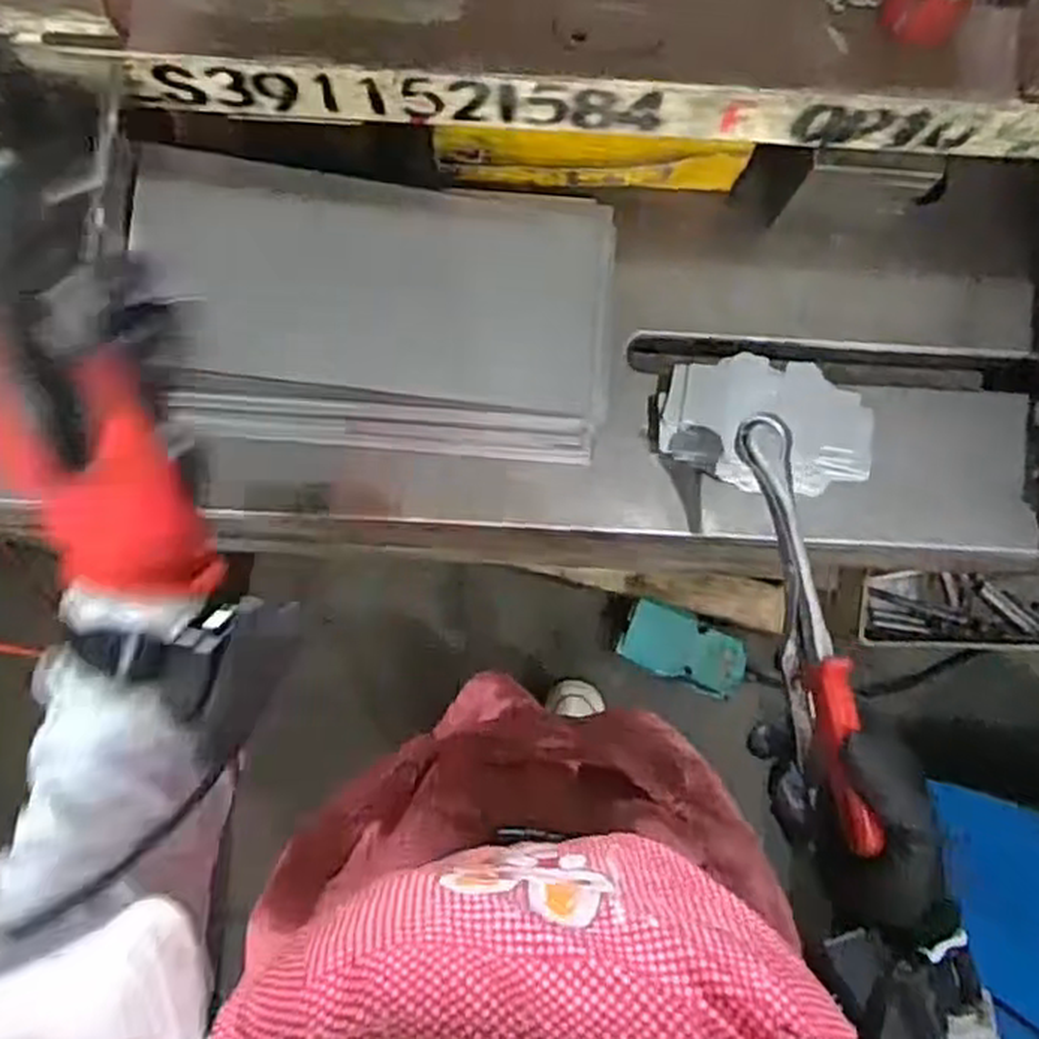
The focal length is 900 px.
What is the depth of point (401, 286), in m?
0.503
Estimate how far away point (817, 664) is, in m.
0.448
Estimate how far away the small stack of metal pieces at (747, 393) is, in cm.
55.5
